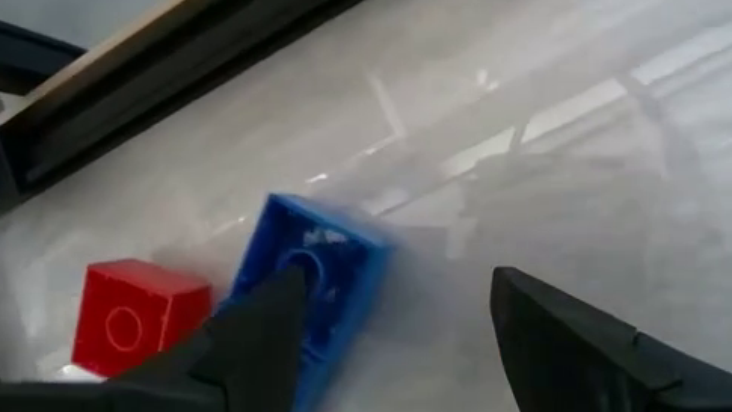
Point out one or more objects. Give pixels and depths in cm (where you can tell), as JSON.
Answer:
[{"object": "red block", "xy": [136, 317], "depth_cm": 13.7}, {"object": "blue block", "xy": [313, 276]}]

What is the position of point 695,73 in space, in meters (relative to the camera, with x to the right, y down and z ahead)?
(0.077, -0.031, 0.119)

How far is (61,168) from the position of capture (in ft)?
0.536

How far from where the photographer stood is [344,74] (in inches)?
5.60

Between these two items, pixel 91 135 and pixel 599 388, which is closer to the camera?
pixel 599 388

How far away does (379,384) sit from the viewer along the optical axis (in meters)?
0.140

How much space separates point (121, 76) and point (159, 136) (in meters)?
0.022

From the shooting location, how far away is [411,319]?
0.452 ft

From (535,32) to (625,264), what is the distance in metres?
0.063

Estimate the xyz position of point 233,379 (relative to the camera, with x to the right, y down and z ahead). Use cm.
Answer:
(-1.7, 2.3, 6.3)

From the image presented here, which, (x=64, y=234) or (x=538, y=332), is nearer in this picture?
(x=538, y=332)

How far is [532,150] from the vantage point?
5.06 inches

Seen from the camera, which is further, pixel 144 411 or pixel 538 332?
pixel 538 332

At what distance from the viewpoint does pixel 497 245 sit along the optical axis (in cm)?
13.1

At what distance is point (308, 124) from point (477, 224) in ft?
0.186

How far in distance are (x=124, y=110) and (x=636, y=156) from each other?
0.476ft

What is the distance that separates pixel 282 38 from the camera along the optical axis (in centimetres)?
14.4

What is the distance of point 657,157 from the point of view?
0.397 feet
